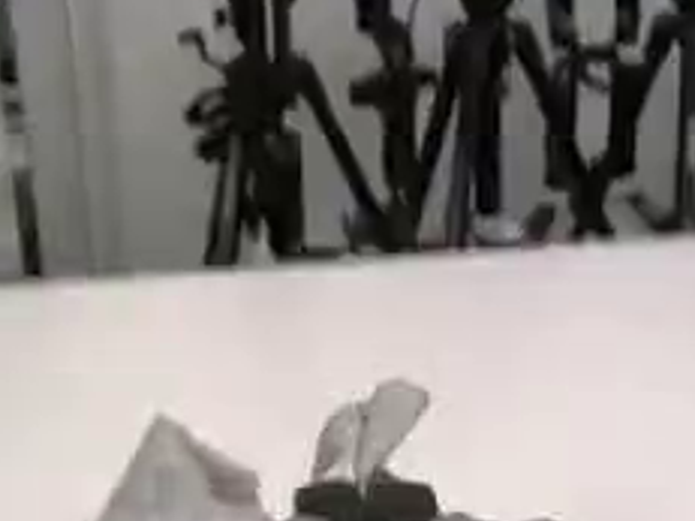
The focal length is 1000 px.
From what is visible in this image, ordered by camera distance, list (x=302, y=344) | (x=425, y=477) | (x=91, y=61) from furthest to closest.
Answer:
(x=91, y=61), (x=302, y=344), (x=425, y=477)

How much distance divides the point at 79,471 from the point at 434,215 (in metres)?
0.853

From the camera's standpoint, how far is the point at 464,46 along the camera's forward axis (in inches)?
45.98

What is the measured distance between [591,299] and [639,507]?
0.728 ft

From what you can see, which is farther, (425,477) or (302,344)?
(302,344)

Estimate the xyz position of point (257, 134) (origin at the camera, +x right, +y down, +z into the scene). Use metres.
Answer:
(-0.092, -0.128, 1.025)

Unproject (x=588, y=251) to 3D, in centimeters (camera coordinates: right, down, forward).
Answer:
(15.3, -0.5, 63.7)

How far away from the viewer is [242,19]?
111.2 centimetres

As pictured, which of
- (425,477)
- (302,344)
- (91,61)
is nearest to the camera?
(425,477)

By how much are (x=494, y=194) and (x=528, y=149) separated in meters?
0.258

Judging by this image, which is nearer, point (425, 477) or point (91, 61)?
point (425, 477)

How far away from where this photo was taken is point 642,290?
55.3 centimetres

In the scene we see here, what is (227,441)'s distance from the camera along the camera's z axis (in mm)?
399

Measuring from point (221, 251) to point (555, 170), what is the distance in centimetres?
46.1

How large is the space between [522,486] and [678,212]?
888 mm

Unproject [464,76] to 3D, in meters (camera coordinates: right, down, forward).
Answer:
(0.135, -0.210, 1.155)

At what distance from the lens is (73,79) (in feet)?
4.615

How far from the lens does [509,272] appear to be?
23.67 inches

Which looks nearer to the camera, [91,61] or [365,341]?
[365,341]

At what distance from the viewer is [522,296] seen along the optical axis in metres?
0.557

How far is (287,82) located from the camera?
1001 millimetres

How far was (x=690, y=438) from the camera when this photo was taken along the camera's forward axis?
38.1 centimetres

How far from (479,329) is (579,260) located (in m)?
0.138
